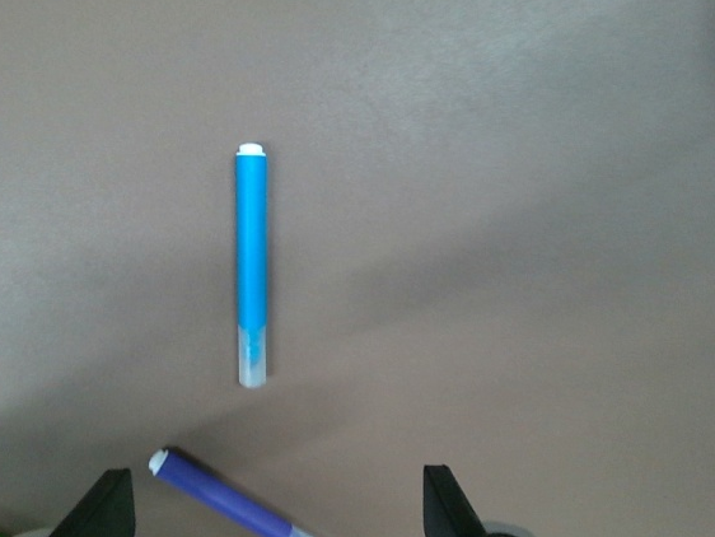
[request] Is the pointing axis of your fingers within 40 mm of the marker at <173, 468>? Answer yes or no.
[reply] no
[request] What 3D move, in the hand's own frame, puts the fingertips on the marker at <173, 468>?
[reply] 68 mm to the left, 55 mm down, 118 mm forward
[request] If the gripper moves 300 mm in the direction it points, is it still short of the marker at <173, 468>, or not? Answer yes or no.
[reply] no
